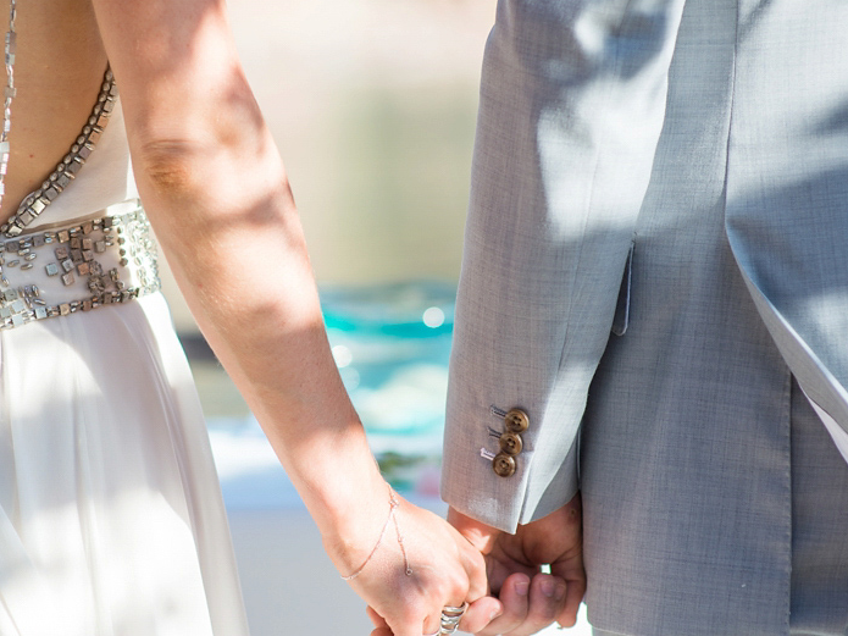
Looking at this picture, how long is the thin chain bracelet, in cm? Leave out the unit.
6.8
